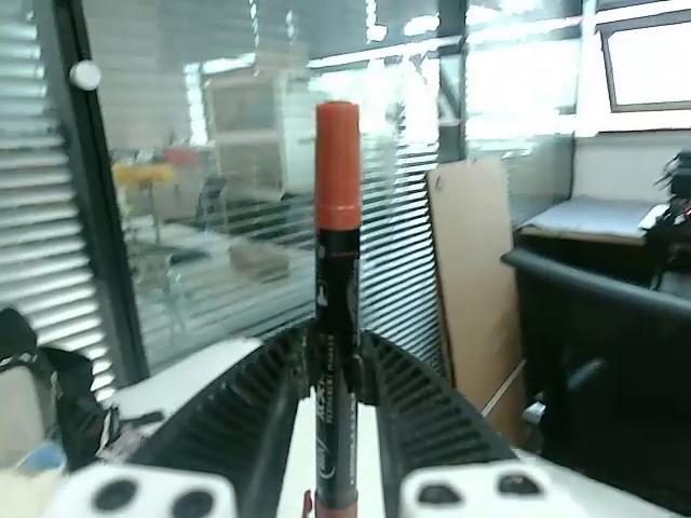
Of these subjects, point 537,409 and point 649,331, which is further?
point 537,409

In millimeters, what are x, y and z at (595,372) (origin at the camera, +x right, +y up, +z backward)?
(283, -134, -579)

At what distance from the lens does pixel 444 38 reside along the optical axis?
1117mm

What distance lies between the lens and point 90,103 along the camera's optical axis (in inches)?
24.01

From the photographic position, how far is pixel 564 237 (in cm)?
137.5

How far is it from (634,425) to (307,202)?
2.003ft

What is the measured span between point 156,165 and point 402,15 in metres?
0.617

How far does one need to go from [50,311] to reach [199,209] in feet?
0.794

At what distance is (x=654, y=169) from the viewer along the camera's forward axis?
5.215ft

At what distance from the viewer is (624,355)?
0.523 meters

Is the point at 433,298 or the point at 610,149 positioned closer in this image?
the point at 433,298

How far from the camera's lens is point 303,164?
879 mm

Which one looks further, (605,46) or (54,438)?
(605,46)

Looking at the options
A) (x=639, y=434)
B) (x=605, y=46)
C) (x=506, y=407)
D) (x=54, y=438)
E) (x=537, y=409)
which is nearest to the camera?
(x=54, y=438)

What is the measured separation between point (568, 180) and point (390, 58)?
0.991 metres

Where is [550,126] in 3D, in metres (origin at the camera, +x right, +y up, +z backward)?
(0.607, 0.415, -1.530)

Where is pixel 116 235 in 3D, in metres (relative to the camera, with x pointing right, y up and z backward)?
(-0.314, 0.031, -0.639)

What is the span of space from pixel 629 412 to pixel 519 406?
94.3 cm

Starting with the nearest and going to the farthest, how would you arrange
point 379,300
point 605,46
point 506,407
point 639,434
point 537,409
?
point 639,434 < point 537,409 < point 379,300 < point 506,407 < point 605,46

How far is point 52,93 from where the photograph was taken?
59.1 centimetres

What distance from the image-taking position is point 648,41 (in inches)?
63.39

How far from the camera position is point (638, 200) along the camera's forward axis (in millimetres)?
1642

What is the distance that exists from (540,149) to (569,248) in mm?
330
